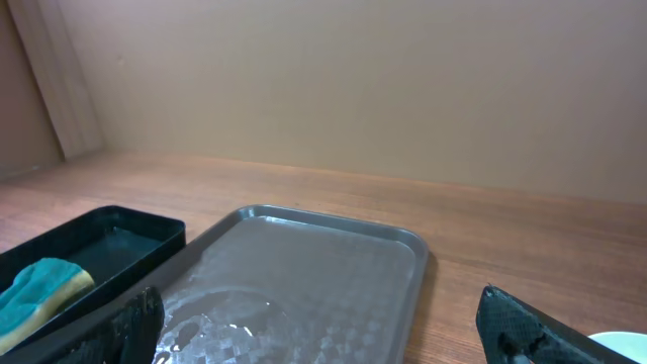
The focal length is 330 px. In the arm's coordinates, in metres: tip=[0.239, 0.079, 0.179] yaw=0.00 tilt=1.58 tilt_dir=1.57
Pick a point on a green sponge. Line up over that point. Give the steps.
Green sponge: pixel (53, 281)
Where the gripper would land: below the picture
Error right in the picture ≈ -0.313 m
Error up in the picture ≈ 0.216 m
Picture right, in the arm's axes = (cos(yaw), sin(yaw)) = (cos(0.00), sin(0.00)) = (1.000, 0.000)
Picture up, in the arm's axes = (-sin(yaw), cos(yaw)) = (0.000, 1.000)
Move = error right * picture right + error up * picture up = -0.313 * (1.000, 0.000) + 0.216 * (0.000, 1.000) = (-0.313, 0.216) m
Target = tip + move = (0.239, 0.079) + (-0.313, 0.216) = (-0.074, 0.295) m
Length of the move = sqrt((-0.313)^2 + 0.216^2) = 0.380 m
Lined up already (within 0.02 m)? 0.380 >= 0.02, so no
